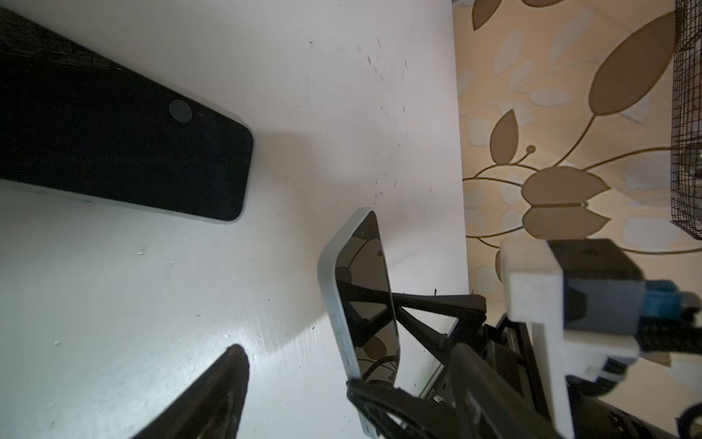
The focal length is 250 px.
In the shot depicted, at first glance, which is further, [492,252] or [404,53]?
[492,252]

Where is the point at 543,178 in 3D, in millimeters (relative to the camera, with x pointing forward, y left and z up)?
(524, -414, 83)

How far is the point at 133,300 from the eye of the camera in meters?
0.147

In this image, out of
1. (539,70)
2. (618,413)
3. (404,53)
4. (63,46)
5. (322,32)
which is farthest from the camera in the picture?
(539,70)

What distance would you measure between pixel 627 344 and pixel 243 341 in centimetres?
22.5

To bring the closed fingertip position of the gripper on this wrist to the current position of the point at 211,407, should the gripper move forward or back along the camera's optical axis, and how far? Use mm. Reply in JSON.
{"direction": "back", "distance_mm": 21}

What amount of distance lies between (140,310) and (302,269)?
0.120 m

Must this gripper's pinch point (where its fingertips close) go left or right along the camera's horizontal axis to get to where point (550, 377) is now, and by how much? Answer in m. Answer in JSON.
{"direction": "right", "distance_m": 0.097}

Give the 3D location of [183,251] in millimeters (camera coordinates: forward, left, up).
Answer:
(166, 114, -20)

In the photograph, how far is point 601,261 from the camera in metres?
0.101

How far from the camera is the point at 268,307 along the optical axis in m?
0.212

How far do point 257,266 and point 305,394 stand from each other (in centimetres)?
13.3

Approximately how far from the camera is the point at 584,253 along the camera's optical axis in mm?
108

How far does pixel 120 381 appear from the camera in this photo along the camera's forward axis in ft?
0.468

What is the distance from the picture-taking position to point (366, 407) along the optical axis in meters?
0.147

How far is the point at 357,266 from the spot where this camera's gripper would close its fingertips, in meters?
0.061

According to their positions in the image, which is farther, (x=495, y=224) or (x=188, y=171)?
(x=495, y=224)

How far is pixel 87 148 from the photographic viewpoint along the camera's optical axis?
12.8cm

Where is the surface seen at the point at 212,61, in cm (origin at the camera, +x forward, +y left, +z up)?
(17.9, 10.2, 10.9)

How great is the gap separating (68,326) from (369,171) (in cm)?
27.7

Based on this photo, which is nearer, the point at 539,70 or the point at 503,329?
the point at 503,329

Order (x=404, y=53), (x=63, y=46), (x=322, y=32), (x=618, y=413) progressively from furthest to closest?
1. (x=404, y=53)
2. (x=322, y=32)
3. (x=618, y=413)
4. (x=63, y=46)

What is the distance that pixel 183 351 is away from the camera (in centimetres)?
16.6

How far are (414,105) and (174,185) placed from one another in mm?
362

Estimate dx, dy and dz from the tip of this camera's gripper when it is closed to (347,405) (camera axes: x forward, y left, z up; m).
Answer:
(0.189, 0.002, -0.151)

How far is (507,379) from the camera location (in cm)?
14.2

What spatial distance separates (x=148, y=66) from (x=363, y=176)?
0.212 m
